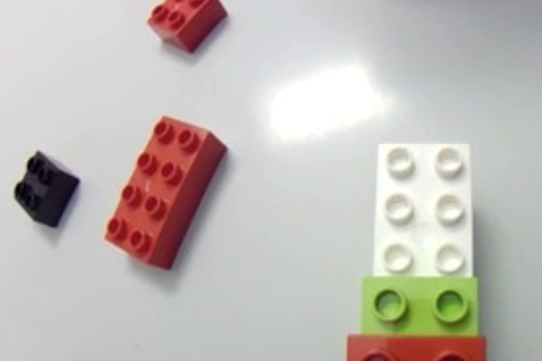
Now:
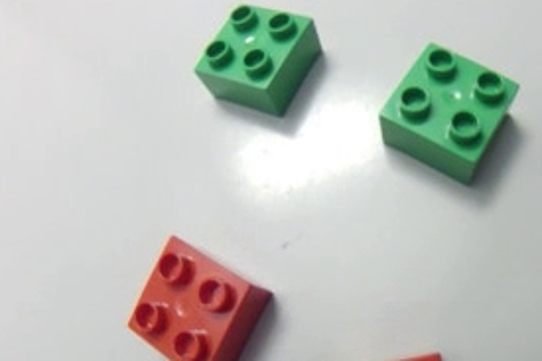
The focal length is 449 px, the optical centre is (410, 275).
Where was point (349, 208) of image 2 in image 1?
out of view
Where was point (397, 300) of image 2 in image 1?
[290, 9]
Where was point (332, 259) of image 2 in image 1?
out of view
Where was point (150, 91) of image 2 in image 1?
out of view
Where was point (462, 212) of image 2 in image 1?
out of view
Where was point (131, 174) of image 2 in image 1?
out of view
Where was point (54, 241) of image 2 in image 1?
[111, 15]
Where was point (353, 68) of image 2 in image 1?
out of view
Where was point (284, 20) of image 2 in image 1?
out of view
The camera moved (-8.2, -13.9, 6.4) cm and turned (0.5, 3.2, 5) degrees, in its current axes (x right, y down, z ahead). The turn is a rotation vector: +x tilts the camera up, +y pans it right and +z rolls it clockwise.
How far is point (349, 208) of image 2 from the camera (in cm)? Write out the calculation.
Same point in image 1: out of view, so can't triangulate
Estimated depth ≈ 13.7 cm
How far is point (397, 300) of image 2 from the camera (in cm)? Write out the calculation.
Same point in image 1: (290, 9)
Lens distortion: too large to triangulate
Estimated depth ≈ 13.3 cm
